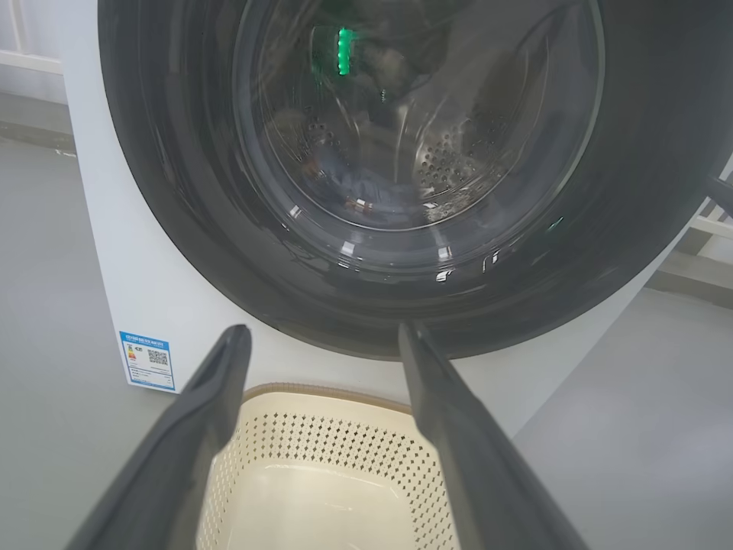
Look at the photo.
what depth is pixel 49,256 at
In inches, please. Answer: around 27.5 in
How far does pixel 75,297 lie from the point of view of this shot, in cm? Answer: around 63.4 cm
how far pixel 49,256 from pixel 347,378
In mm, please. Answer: around 683 mm
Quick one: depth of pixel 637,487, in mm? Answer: around 612 mm
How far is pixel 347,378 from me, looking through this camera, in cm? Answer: around 48.4 cm
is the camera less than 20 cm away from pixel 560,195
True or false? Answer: false
